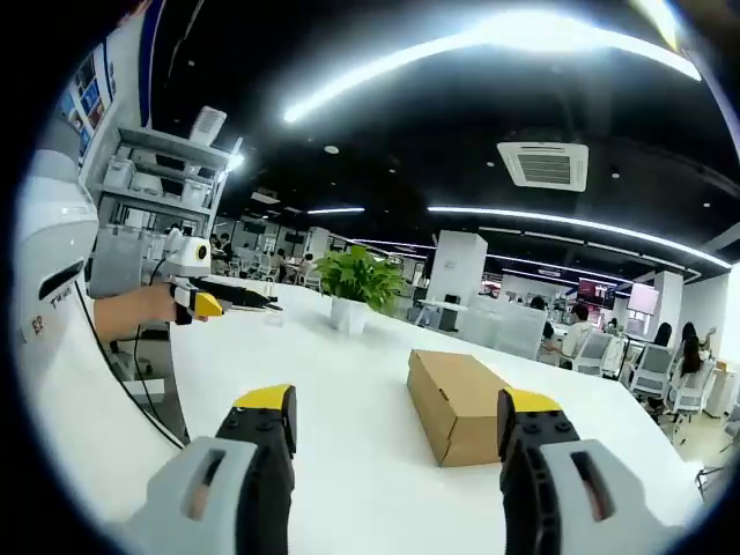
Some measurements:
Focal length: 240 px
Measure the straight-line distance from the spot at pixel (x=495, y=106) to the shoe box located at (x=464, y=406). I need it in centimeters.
235.9 cm
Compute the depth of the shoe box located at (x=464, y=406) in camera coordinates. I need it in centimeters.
28.5 cm
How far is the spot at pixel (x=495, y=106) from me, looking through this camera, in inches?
63.6 in
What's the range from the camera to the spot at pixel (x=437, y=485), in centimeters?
22.4 cm
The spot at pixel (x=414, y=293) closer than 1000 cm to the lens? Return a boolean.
true
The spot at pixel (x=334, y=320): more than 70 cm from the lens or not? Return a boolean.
true
